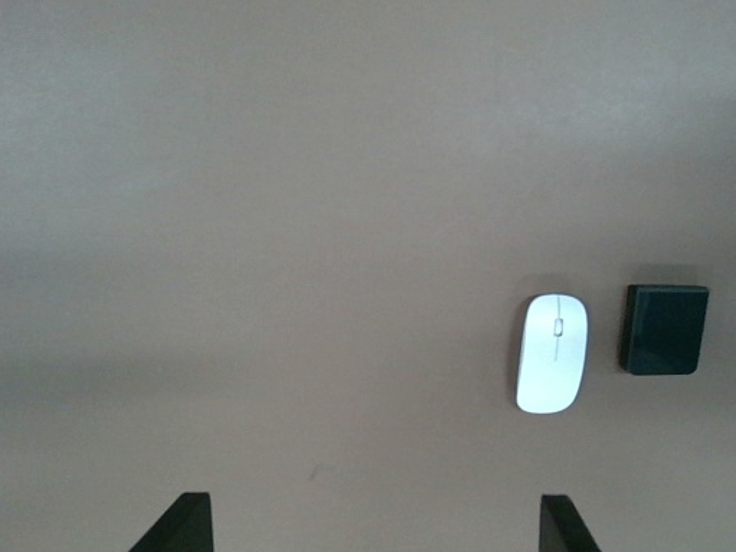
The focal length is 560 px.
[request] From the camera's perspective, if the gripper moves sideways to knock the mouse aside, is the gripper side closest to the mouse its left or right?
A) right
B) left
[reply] A
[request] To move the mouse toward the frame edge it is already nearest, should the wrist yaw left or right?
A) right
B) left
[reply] B
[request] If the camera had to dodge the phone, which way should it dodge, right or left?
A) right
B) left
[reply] B
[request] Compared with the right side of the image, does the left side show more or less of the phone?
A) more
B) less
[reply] B
